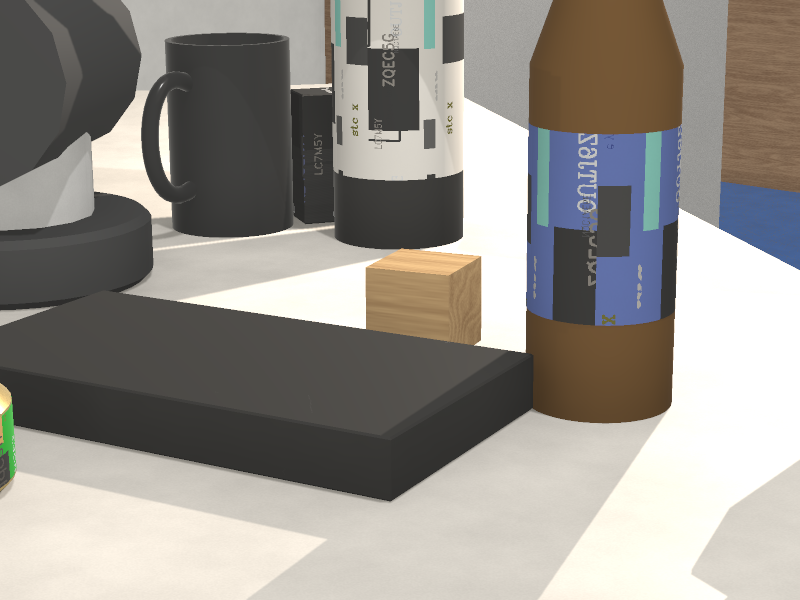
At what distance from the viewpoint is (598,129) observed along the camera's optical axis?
64.1 centimetres

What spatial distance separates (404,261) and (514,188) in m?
0.385

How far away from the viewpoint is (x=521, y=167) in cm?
121.5

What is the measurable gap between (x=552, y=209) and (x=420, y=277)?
104 mm

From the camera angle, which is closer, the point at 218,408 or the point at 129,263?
the point at 218,408

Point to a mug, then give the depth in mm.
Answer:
[224,134], 983 mm

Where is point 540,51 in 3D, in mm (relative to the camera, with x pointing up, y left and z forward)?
(96, -54, 654)

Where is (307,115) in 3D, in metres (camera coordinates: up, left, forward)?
(0.110, 0.055, 1.017)

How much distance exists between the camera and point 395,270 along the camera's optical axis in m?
0.750

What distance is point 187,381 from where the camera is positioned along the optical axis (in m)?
0.648

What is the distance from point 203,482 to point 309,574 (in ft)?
0.300

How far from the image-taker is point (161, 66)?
527.0 cm

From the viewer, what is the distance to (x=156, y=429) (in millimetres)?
635

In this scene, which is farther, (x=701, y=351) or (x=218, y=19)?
(x=218, y=19)

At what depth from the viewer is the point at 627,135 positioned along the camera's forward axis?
641mm

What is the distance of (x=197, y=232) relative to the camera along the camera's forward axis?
1003 millimetres

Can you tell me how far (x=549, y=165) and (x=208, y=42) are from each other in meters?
0.433
